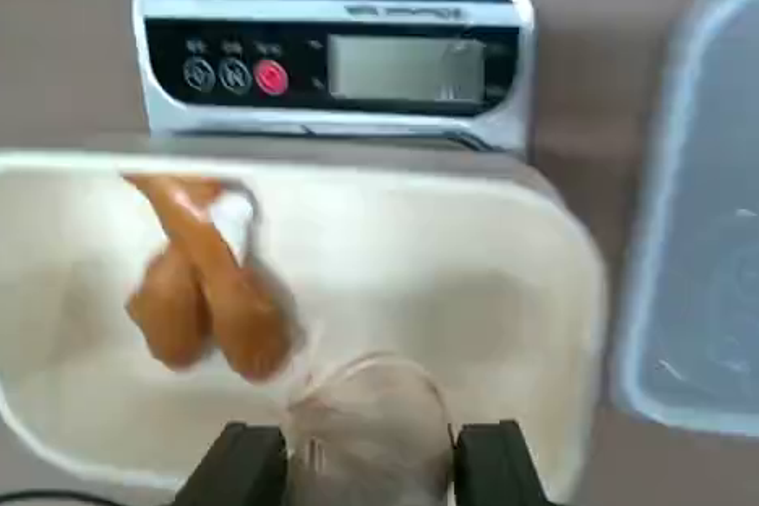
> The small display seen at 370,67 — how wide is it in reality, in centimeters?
about 2.3 cm
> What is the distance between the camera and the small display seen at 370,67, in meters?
about 0.227 m
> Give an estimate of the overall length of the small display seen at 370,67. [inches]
about 2.2 in
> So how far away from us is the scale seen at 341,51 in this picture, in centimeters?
about 22.7 cm
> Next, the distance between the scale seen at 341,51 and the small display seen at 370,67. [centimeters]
about 1.2 cm
